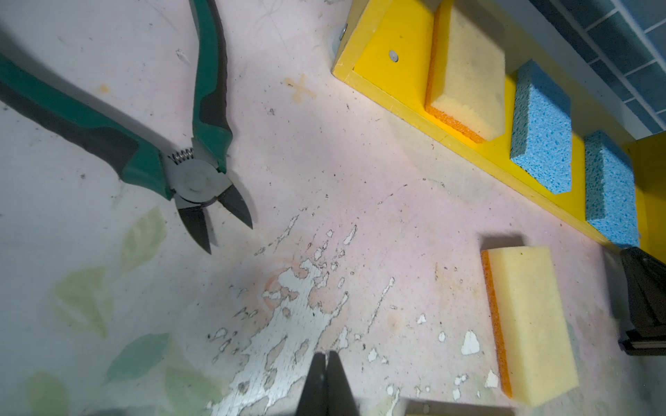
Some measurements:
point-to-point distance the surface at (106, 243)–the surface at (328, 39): 8 inches.
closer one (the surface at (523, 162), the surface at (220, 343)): The surface at (220, 343).
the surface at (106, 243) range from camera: 5 inches.
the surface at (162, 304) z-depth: 5 inches.
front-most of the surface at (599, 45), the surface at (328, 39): The surface at (328, 39).
